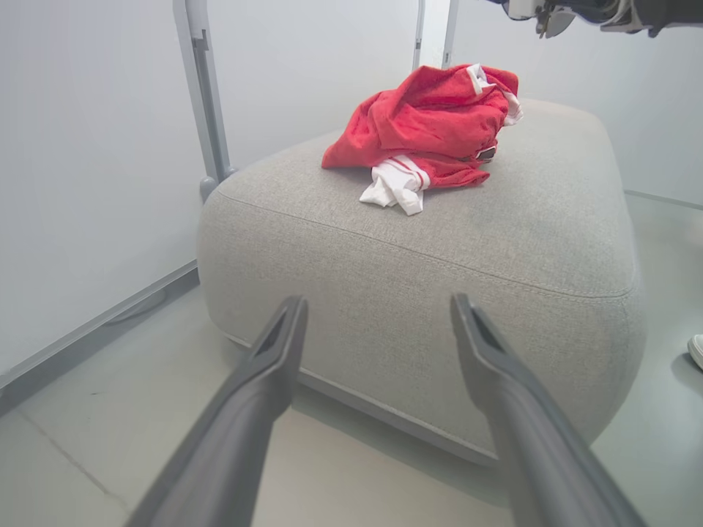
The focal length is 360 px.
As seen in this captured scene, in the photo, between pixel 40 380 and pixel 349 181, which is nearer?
pixel 349 181

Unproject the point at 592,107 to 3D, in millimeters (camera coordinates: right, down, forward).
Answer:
(745, -483, 1007)

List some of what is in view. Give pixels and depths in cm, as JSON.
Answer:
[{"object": "seat", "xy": [465, 249], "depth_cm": 32.1}]

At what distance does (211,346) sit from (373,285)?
1.379 ft

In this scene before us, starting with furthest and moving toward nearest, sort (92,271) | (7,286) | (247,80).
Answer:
(247,80) → (92,271) → (7,286)

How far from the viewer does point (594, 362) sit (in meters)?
0.283

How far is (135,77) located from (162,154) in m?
0.126

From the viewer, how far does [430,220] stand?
0.348 meters

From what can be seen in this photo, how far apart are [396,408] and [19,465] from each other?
49.3cm

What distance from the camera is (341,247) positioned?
362 mm

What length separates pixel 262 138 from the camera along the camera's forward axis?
0.813 meters

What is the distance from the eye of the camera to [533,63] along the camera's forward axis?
1.025 m

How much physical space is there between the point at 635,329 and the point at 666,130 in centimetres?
104.8

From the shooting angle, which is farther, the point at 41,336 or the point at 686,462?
the point at 41,336

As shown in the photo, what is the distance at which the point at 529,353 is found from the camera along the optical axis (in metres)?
0.296

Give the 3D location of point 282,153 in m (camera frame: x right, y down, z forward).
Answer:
(-0.098, -0.158, 0.512)

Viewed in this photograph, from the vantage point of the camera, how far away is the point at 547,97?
105.9cm

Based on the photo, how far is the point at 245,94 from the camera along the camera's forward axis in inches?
28.83
